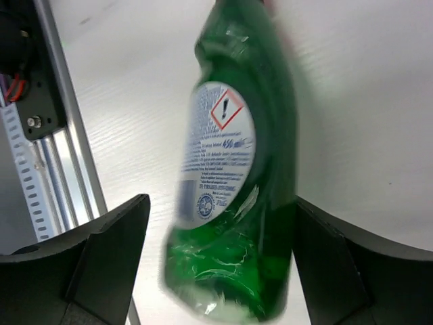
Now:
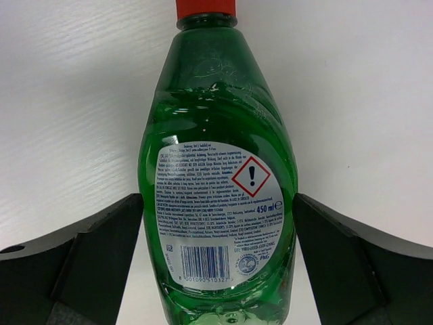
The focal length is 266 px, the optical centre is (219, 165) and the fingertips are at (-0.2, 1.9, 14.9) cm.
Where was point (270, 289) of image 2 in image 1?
[230, 254]
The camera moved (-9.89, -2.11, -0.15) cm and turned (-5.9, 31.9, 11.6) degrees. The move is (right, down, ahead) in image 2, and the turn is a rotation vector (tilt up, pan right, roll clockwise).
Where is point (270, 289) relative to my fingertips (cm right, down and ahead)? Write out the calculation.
Same point in image 1: (230, 254)
Lens distortion: small
Without the rotation = (230, 254) rotated by (5.9, -31.9, -11.6) degrees = (90, 245)
Disparity in x = 90 - 270 = -180 px
Pixels from centre = 90 - 219 = -129 px
Depth = (focal length * move right - pixels from centre * move ahead) / disparity = (266 * (-9.89) - (-129) * (-0.15)) / (-180) = (-2630.74 - 19.35) / (-180) = -2650.09 / (-180) = 14.7 cm
Right of the camera = (x - centre x) * depth / focal length = (270 - 219) * 14.7 / 266 = 2.8 cm
Down from the camera = (y - centre y) * depth / focal length = (289 - 165) * 14.7 / 266 = 6.9 cm
From the fingertips = (right, down, depth) - fingertips = (2.8, 6.9, 14.7) - (-0.2, 1.9, 14.9) = (3.0, 5.0, -0.2) cm
Is that point where the fingertips would close? no
